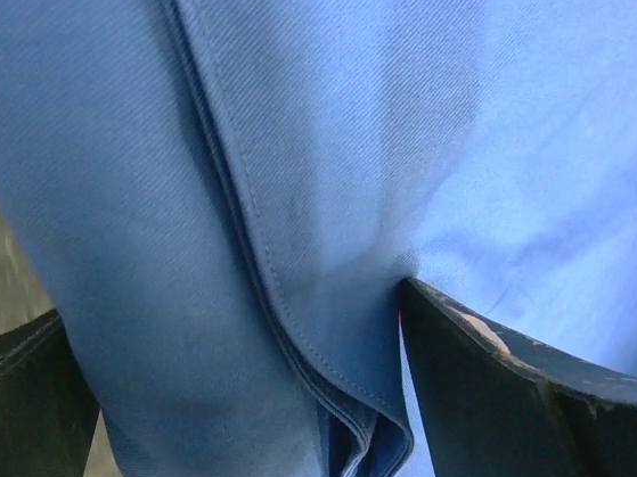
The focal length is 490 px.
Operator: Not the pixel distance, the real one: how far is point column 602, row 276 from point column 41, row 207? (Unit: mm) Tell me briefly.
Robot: The 3D distance between point column 602, row 276 and point column 41, row 207 comes to 253 millimeters.
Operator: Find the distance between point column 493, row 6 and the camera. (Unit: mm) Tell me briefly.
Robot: From the viewpoint of this photo, point column 493, row 6 is 148 millimeters away.
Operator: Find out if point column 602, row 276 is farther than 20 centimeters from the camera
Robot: Yes.
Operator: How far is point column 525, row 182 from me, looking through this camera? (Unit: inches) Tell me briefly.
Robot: Point column 525, row 182 sits 8 inches from the camera.
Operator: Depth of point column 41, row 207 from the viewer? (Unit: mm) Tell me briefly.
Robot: Along the camera's viewing axis, point column 41, row 207 is 89 millimeters out.
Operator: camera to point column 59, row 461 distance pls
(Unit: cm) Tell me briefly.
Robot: In this image, the depth of point column 59, row 461 is roughly 10 centimeters.
